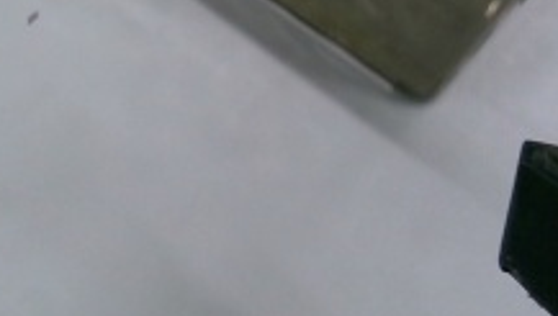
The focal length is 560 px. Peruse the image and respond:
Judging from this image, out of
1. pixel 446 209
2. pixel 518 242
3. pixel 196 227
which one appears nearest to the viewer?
pixel 518 242

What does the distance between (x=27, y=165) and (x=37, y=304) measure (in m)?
0.047

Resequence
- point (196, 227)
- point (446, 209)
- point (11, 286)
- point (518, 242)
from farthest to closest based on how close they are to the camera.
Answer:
1. point (446, 209)
2. point (196, 227)
3. point (11, 286)
4. point (518, 242)

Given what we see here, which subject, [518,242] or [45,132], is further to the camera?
[45,132]

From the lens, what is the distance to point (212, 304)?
17.1 centimetres

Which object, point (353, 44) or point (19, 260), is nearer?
point (19, 260)

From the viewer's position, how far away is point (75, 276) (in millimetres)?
165

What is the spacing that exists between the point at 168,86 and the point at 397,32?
82 millimetres

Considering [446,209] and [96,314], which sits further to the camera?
[446,209]

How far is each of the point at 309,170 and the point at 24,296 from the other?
0.101 metres

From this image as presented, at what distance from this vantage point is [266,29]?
8.78 inches

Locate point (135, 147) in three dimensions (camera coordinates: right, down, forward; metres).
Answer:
(-0.050, -0.003, 0.188)

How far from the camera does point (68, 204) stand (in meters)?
0.174

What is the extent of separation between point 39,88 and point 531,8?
20.5 cm

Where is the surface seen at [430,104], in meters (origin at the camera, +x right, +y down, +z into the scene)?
(0.055, -0.021, 0.222)

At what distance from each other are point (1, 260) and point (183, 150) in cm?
6.9

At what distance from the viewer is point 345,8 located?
0.670 ft

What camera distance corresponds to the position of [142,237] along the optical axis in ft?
0.575

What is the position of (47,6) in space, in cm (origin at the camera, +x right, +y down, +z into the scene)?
(-9.2, -6.0, 20.8)

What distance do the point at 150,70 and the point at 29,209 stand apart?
6.8 cm

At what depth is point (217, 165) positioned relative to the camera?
0.192 m

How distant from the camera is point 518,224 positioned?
3.58 inches

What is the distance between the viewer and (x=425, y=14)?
0.608 feet
